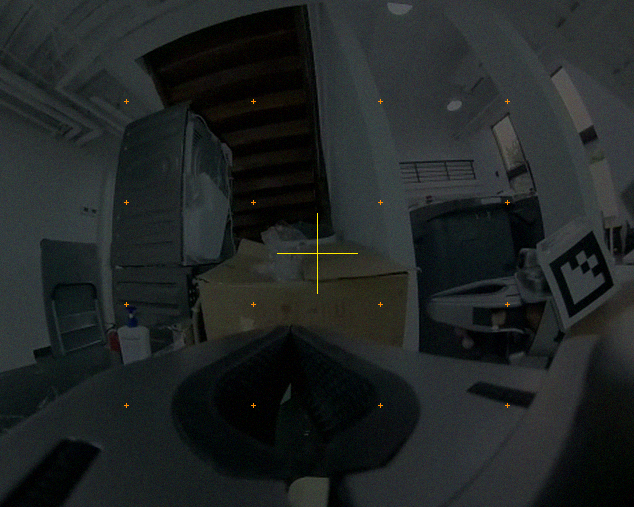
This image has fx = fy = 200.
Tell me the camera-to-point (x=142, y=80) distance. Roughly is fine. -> 0.9 m
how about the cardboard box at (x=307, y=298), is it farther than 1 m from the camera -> Nope
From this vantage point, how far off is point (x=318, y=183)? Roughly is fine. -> 2.0 m
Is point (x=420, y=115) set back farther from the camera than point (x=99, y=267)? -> Yep
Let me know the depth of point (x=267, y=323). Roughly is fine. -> 0.5 m
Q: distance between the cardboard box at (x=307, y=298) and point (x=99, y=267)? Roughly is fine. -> 2.7 m
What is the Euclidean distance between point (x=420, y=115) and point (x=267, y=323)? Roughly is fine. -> 6.0 m
